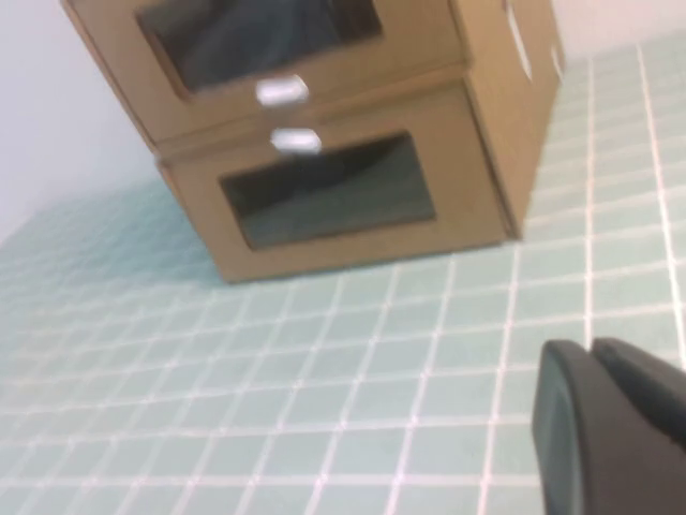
Q: Camera distance of point <86, 202> in inches? Leave out the unit.
A: 44.8
Q: Is point <447, 117> or point <69, 203> the nearer one?
A: point <447, 117>
Q: Could you estimate how far point <680, 200> is from the camera in inches? Leave out the unit.
A: 18.1
Q: Camera distance of point <147, 30> in inches? Leave out the unit.
A: 19.0
